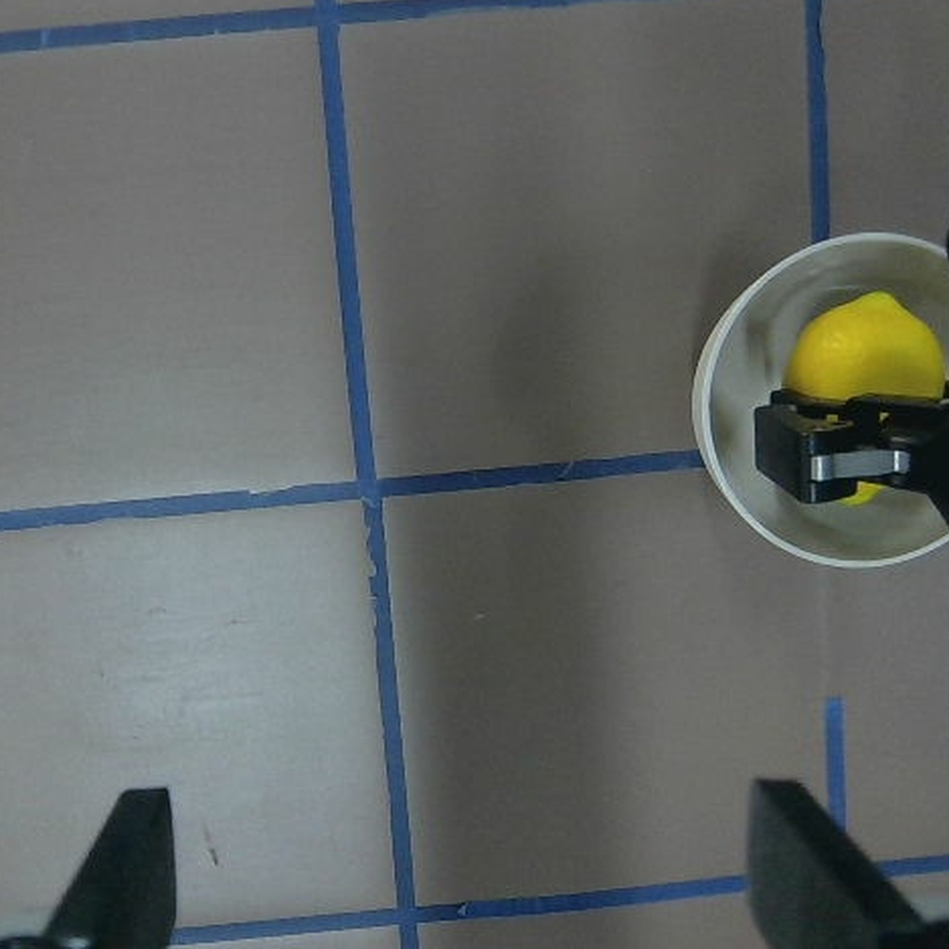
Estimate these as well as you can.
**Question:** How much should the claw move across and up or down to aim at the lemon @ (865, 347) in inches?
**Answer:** right 8.0 in and up 3.3 in

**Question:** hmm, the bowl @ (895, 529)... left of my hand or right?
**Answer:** right

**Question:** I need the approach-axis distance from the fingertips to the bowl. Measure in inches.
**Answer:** about 11.2 in

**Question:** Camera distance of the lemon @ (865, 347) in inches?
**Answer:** about 16.4 in

